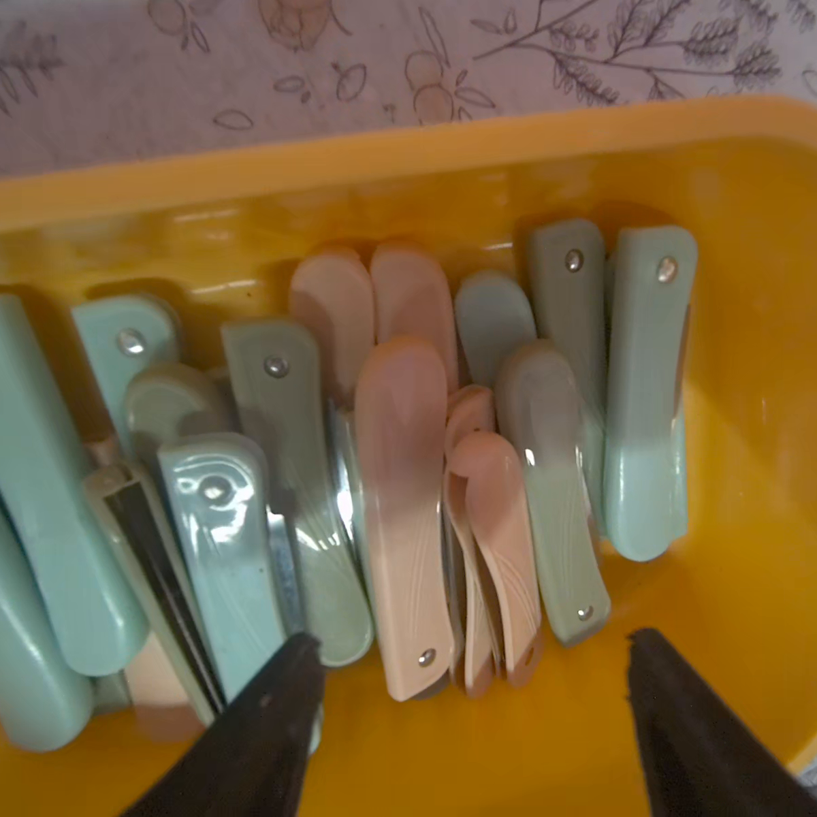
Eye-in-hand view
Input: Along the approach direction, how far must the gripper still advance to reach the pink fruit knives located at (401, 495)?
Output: approximately 1.5 in
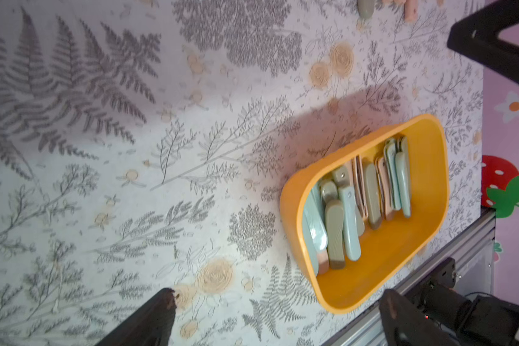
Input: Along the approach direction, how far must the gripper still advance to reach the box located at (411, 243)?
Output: approximately 6.3 in
